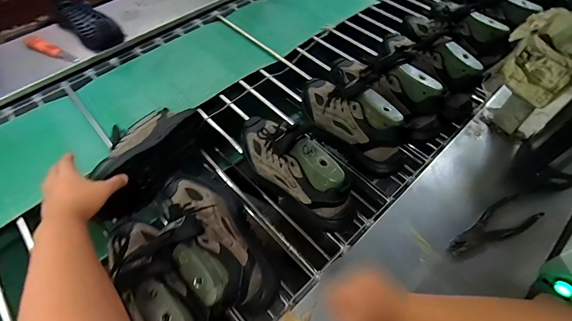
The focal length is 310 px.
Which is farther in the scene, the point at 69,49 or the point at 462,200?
the point at 69,49

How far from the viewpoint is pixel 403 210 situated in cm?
58.2

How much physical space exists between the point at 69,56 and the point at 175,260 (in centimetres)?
75.6

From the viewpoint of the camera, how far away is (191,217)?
0.49 m

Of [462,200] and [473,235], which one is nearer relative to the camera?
[473,235]

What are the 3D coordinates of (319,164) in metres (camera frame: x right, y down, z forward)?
(0.055, 0.006, 0.504)

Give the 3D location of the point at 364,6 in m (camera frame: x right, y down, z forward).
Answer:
(0.278, -0.546, 1.088)

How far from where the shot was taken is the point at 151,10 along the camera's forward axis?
1009 mm

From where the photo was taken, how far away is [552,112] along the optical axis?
714mm

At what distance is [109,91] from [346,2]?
0.84m

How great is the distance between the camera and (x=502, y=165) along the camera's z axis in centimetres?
64.4

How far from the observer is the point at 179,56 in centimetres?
88.7

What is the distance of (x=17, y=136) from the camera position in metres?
0.78

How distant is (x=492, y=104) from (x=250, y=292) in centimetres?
74.9

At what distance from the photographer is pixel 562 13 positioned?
50.3 centimetres

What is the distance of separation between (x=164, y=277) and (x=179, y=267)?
1.10 inches

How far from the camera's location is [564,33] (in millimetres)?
520

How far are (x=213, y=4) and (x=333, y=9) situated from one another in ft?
1.37

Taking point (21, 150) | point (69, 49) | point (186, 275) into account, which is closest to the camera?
point (186, 275)

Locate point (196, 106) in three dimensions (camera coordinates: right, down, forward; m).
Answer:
(-0.232, -0.141, 0.797)

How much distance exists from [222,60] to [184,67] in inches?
4.30

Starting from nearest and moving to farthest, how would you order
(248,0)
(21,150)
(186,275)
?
1. (186,275)
2. (21,150)
3. (248,0)

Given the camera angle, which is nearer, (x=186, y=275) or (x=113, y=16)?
(x=186, y=275)
